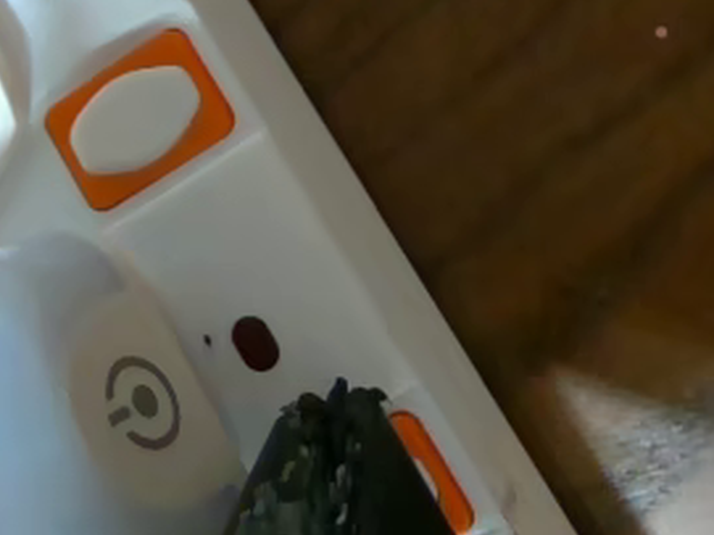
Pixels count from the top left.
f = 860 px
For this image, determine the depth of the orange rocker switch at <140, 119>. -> around 10.6 cm
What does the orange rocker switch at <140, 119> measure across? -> around 2.1 cm
